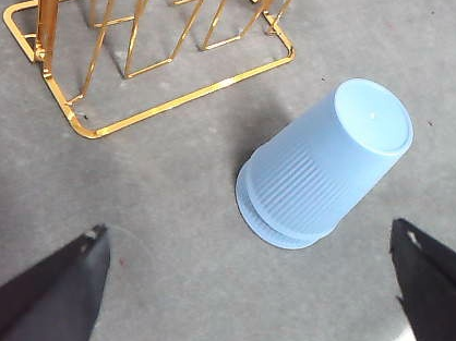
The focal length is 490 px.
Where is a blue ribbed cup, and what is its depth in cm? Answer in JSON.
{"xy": [302, 180], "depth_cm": 32.0}
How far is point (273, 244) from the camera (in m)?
0.38
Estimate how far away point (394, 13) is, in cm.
60.9
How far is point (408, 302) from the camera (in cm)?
11.0
